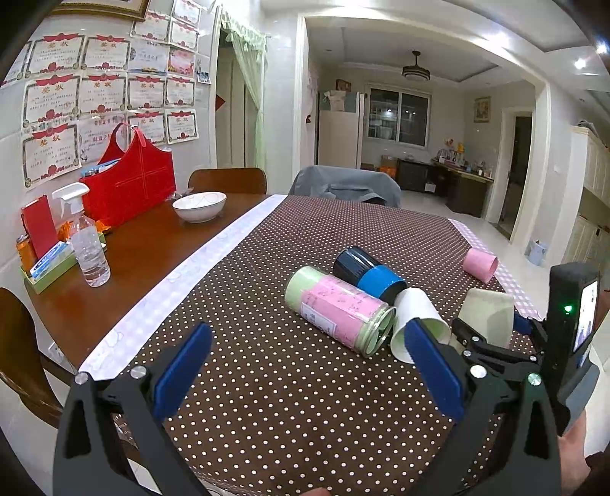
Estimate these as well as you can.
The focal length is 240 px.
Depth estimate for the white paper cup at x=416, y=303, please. 26.7 cm
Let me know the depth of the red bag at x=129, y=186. 64.2 cm
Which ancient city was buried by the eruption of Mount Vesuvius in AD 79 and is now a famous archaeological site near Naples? Pompeii was buried by the eruption of Mount Vesuvius in AD 79.
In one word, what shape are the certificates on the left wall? Rectangular
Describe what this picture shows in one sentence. An open gripper with blue pads is held over a home dining table, where several cups and a canister lie on a patterned cloth, with certificates on the wall to the left.
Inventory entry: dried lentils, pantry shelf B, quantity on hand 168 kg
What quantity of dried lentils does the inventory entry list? The entry lists 168 kg of dried lentils.
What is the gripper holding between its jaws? Nothing, the jaws are open.
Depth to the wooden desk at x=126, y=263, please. 42.2 cm
